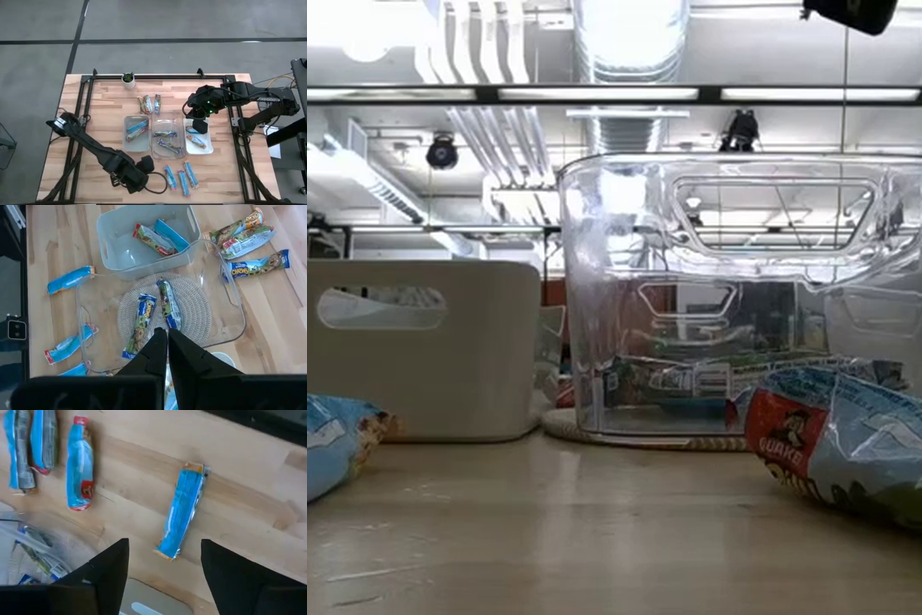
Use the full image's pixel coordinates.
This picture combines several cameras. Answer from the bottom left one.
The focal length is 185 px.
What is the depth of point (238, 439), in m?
0.222
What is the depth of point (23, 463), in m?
0.272
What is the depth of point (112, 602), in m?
0.075
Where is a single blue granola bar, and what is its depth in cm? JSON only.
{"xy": [183, 509], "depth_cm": 23.3}
